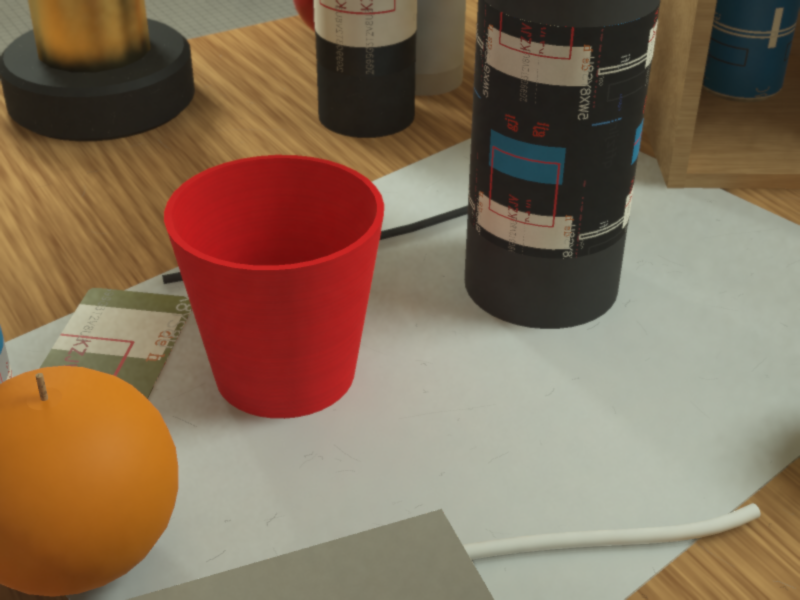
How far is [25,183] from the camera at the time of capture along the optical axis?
66.0 centimetres

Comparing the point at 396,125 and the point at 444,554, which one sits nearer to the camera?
the point at 444,554

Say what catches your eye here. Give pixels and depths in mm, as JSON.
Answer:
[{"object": "card", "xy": [122, 335], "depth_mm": 544}]

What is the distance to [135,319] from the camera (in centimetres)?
55.4

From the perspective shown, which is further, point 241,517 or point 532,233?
point 532,233

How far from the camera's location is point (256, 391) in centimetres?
48.9

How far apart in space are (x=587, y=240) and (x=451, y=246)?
10.1 cm

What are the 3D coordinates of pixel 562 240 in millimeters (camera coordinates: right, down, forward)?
(72, -26, 523)

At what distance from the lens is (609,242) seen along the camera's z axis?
1.756 ft

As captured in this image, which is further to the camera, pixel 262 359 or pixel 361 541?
pixel 262 359

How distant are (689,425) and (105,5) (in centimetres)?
40.9

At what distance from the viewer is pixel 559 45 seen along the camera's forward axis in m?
0.469

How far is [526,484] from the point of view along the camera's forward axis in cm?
46.9

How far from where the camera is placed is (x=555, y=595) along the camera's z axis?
424mm

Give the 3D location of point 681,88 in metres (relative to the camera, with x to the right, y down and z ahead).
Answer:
(0.150, -0.113, 0.627)

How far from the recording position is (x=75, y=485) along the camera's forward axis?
0.380m

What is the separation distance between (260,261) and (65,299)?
11.0 centimetres

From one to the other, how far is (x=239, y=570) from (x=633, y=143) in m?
0.257
